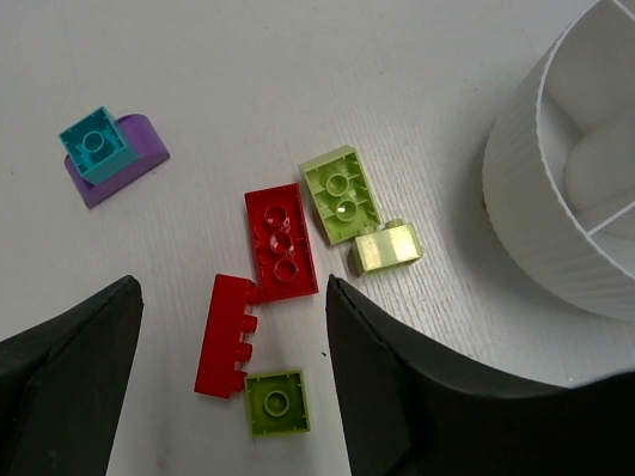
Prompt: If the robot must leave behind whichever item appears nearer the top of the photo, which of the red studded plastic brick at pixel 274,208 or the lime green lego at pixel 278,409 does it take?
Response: the lime green lego

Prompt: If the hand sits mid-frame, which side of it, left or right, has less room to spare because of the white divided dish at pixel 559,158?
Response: right

